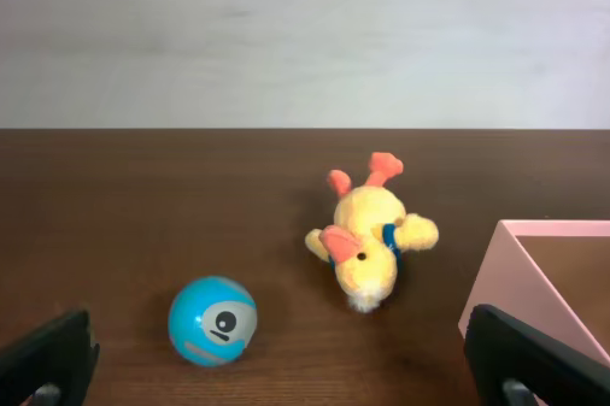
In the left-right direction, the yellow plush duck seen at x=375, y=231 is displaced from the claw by 8 centimetres right.
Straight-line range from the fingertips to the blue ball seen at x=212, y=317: 16 centimetres.
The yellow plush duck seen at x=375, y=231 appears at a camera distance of 33 centimetres.
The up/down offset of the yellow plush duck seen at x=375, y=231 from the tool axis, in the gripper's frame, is 10 centimetres down.
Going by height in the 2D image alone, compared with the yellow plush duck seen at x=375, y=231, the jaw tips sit lower.
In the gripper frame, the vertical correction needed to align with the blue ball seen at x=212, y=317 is 10 centimetres down.
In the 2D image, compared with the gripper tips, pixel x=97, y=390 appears lower.
